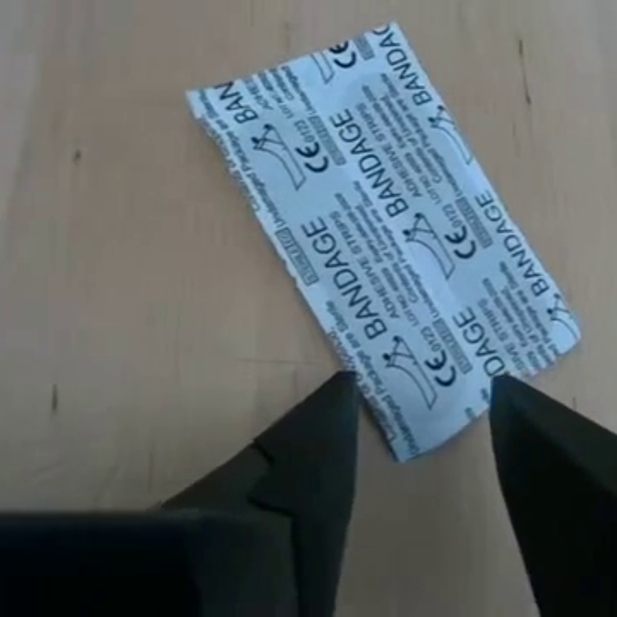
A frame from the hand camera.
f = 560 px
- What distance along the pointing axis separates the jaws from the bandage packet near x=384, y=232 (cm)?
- 1.9 cm from the fingertips.
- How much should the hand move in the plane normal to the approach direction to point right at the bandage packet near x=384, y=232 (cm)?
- Go 0.9 cm left and 2.9 cm up.
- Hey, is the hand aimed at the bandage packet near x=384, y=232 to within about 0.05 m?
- yes
